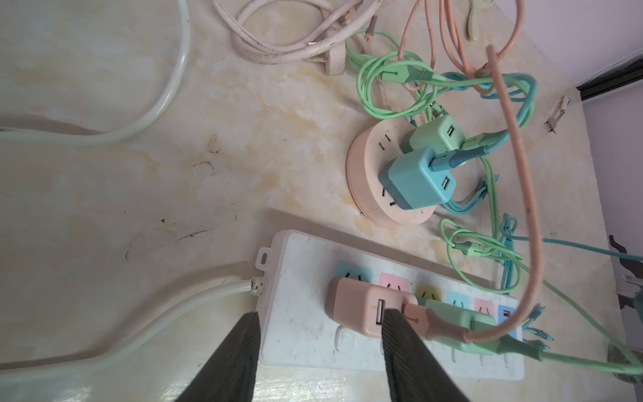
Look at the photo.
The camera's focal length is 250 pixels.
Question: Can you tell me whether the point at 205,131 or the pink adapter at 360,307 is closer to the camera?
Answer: pink adapter at 360,307

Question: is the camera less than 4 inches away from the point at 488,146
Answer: no

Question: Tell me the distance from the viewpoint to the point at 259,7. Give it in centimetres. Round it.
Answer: 21

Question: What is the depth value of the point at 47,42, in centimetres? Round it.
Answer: 15

